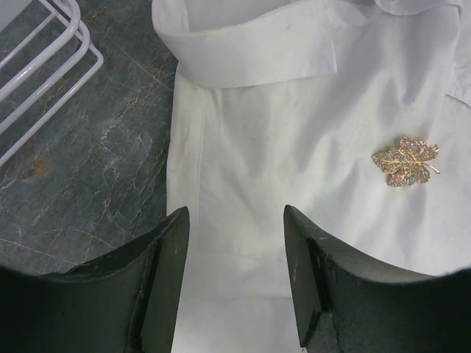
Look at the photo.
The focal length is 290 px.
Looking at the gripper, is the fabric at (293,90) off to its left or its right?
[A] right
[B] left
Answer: A
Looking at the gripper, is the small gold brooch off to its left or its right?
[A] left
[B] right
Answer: B
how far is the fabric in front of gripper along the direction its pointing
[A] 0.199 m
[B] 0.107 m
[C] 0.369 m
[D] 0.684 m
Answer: B
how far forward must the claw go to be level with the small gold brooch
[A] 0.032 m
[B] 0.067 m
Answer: B
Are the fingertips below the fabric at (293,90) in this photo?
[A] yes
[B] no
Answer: A
